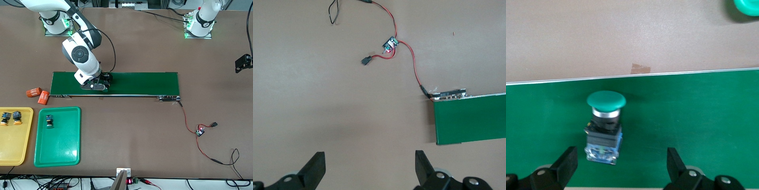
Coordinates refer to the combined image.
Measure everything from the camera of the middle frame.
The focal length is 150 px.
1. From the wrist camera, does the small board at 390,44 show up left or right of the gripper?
Right
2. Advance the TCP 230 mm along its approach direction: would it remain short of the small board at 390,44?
Yes
